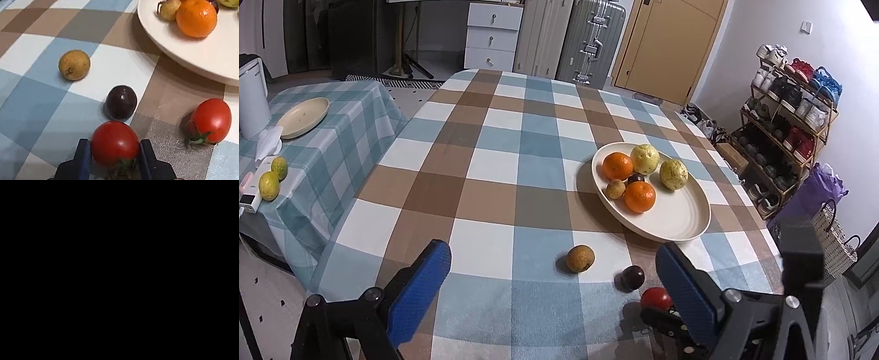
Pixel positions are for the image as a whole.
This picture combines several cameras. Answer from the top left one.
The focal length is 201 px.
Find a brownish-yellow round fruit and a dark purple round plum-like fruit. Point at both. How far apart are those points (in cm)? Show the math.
Brownish-yellow round fruit: at (74, 64), depth: about 16.8 cm
Dark purple round plum-like fruit: at (121, 102), depth: about 14.0 cm
Gap across the image: about 5.0 cm
Depth gap = 16.8 - 14.0 = 2.8 cm
Total distance = sqrt(gap across the image^2 + depth gap^2) = sqrt(5.0^2 + 2.8^2) = 5.7 cm
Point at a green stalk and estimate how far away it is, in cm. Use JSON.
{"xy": [199, 139], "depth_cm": 11.8}
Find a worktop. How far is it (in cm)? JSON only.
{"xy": [39, 8], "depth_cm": 29.3}
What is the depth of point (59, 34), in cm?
23.6
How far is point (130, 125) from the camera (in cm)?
15.1
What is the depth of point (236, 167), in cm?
11.6
